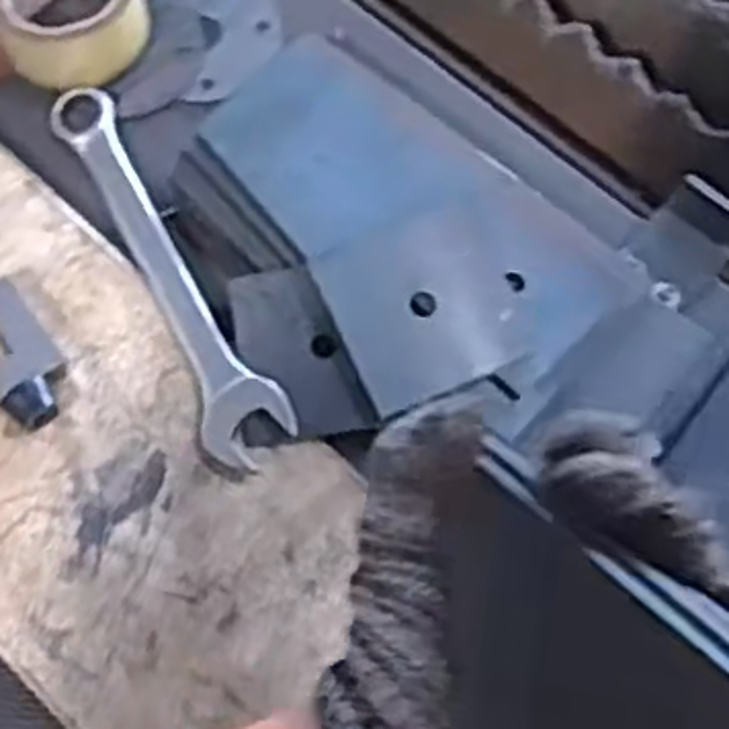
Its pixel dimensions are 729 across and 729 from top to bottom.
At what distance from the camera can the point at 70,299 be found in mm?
725

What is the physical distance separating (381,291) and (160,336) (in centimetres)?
13.3

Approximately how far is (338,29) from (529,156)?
0.518 feet

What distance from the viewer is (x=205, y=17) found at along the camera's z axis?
0.831 metres

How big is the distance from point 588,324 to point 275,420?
0.185 meters

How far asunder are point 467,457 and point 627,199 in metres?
0.457

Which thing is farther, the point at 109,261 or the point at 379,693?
the point at 109,261

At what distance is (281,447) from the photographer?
0.689 metres

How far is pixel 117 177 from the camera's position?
764 millimetres

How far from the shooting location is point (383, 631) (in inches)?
16.04

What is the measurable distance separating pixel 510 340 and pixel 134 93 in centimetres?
30.7

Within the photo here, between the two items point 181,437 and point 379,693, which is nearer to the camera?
point 379,693

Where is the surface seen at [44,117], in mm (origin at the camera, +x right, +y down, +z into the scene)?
(-214, -165, 795)

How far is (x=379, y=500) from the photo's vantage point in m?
0.422

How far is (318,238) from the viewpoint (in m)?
0.722

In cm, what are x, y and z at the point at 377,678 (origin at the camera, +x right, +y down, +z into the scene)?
(0.3, 10.1, 40.5)

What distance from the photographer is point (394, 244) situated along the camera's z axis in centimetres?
72.4

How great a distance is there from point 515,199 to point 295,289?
0.475ft

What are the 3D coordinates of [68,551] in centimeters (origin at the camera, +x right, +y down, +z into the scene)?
(-16.4, 10.4, 67.1)

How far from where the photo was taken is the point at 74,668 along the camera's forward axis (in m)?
0.648
